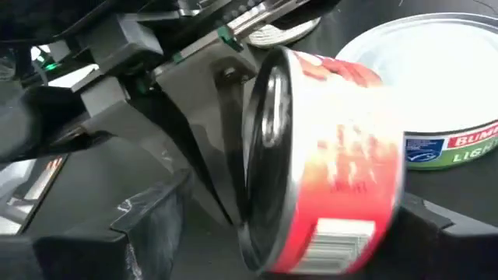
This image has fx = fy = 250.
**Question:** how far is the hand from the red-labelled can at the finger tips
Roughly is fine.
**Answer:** approx 44 mm

